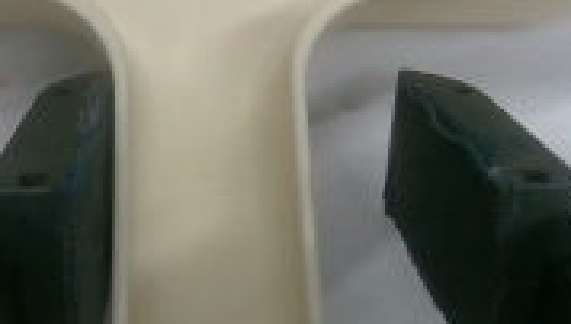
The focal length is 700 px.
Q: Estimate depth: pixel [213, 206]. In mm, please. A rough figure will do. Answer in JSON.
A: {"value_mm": 108}
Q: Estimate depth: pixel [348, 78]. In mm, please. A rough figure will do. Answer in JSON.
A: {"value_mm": 116}
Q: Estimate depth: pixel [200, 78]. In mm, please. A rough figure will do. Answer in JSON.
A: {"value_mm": 112}
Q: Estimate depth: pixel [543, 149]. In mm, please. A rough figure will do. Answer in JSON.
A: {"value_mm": 80}
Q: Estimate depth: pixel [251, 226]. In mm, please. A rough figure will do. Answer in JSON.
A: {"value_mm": 109}
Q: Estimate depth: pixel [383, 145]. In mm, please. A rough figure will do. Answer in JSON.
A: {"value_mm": 115}
